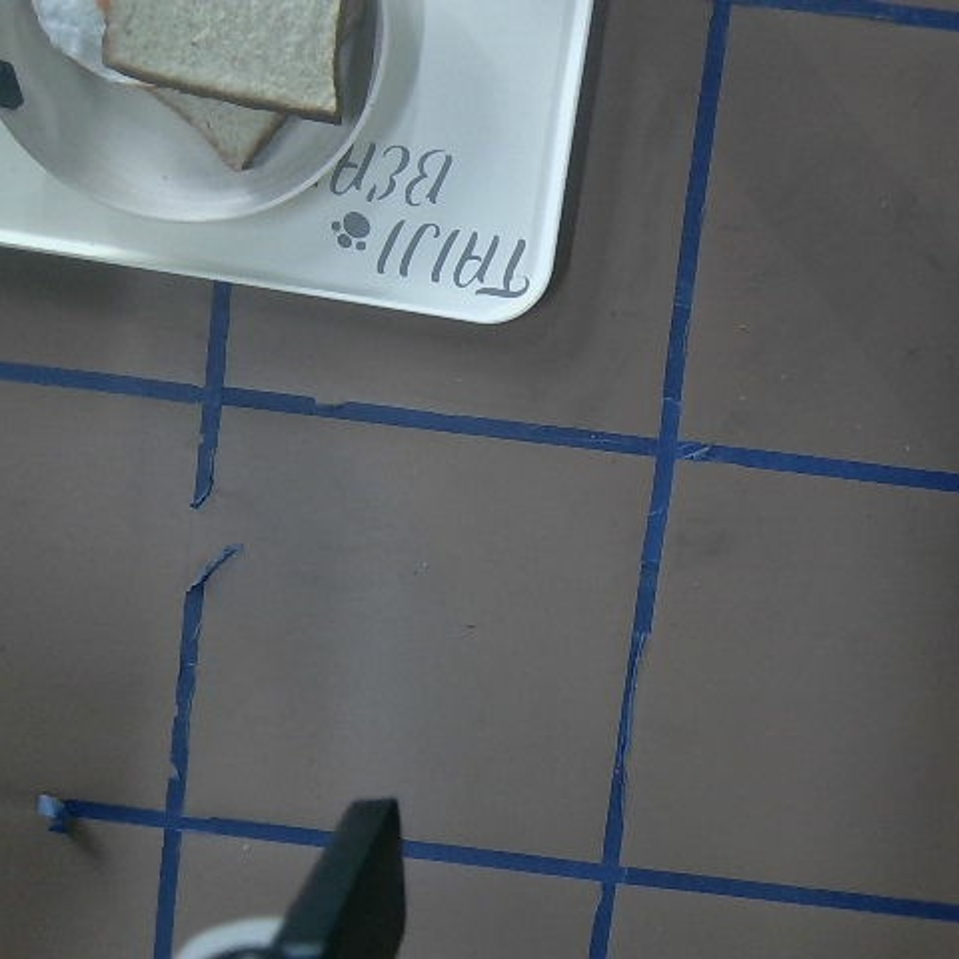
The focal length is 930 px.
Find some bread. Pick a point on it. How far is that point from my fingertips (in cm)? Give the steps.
Where the fingertips would meet: at (677, 814), depth ≈ 16.0 cm
Bread: at (266, 54), depth ≈ 43.9 cm
Ahead = object depth − fingertip depth = 43.9 − 16.0 = 27.9 cm
Right of the fingertips ≈ -17.4 cm
Down from the fingertips ≈ -25.9 cm
Distance = √(ahead² + right² + down²) = √(27.9² + (-17.4)² + (-25.9)²) = 41.9 cm
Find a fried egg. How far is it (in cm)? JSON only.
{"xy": [70, 40], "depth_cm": 44.2}
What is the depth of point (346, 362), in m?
0.494
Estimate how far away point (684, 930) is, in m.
0.517
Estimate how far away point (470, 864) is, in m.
0.516
